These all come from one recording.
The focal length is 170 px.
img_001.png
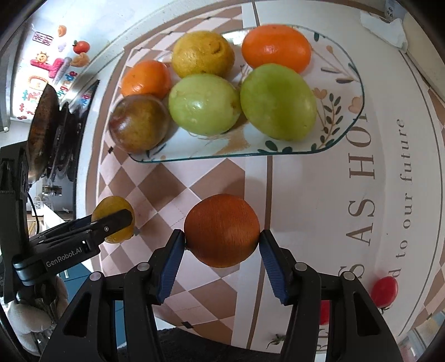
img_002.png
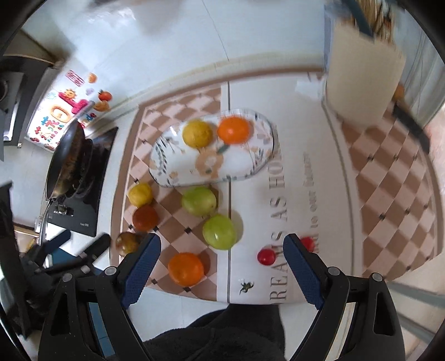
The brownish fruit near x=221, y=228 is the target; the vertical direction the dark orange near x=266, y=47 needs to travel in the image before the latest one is down.
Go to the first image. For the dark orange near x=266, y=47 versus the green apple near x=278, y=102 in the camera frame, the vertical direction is up.
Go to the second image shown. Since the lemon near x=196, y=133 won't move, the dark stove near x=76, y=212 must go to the right in the image to meet it.
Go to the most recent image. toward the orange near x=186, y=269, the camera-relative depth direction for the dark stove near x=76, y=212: closer
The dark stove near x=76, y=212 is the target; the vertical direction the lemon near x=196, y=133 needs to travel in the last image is down.
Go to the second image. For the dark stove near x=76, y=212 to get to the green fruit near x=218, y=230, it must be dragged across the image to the right.
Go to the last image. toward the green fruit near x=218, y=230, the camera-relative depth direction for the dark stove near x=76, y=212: closer
